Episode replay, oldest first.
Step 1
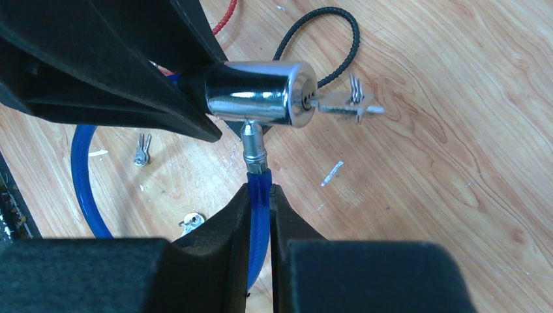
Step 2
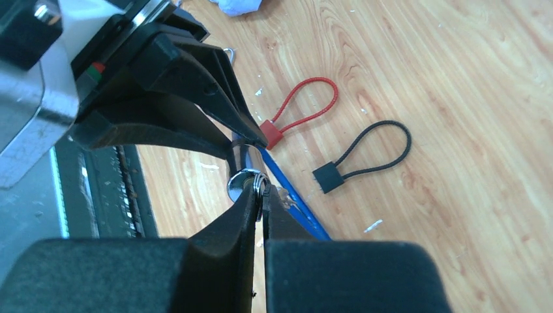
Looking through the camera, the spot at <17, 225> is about 486 mm away.
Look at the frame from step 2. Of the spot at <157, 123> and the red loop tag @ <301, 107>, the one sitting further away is the red loop tag @ <301, 107>.
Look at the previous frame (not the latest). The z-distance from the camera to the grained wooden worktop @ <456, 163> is 209 mm.
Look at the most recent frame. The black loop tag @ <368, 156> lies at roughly 379 mm from the camera.
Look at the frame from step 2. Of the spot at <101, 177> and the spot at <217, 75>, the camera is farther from the spot at <101, 177>.
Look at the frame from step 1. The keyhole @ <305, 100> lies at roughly 104 mm from the camera.
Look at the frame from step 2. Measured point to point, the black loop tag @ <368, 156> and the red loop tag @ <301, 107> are 119 mm apart.
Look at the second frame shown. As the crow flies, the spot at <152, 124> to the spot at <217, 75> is 57 mm.
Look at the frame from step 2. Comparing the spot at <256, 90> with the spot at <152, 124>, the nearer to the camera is the spot at <152, 124>.
